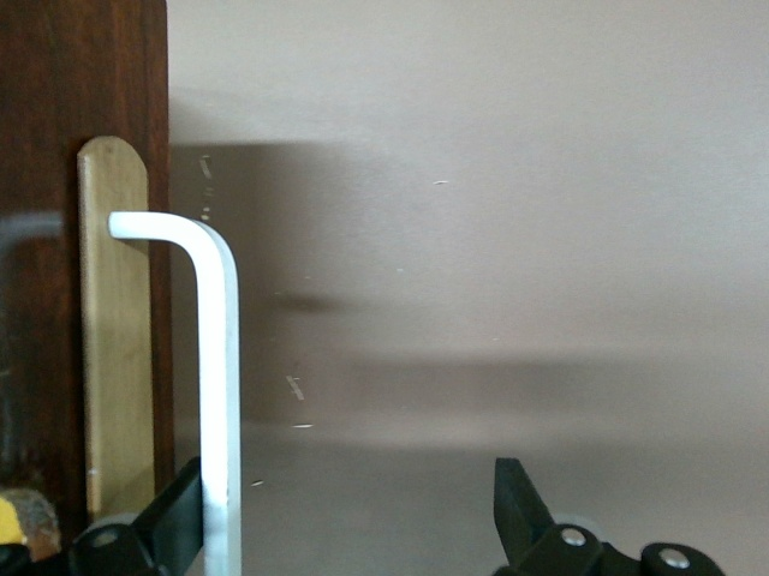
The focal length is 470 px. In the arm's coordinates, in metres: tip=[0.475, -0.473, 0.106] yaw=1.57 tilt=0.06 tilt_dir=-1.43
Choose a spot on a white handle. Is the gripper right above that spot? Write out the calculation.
White handle: at (209, 252)
Going straight down, the gripper lands at: (382, 379)
Error right in the image ~ -0.036 m
Error up in the image ~ 0.077 m
Image right, in the arm's axes = (cos(yaw), sin(yaw)) = (cos(1.57), sin(1.57)) = (0.001, 1.000)
Image up, in the arm's axes = (-sin(yaw), cos(yaw)) = (-1.000, 0.001)
Move = error right * image right + error up * image up = -0.036 * (0.001, 1.000) + 0.077 * (-1.000, 0.001) = (-0.077, -0.036) m
Target = tip + move = (0.475, -0.473) + (-0.077, -0.036) = (0.398, -0.509) m
Length of the move = sqrt((-0.077)**2 + (-0.036)**2) = 0.085 m
Lined up (within 0.02 m)? 0.085 >= 0.02, so no
